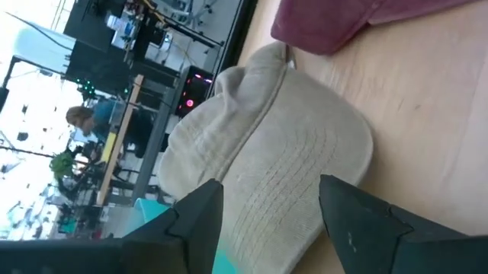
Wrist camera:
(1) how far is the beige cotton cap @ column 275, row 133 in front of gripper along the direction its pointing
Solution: Roughly 5.2 centimeters
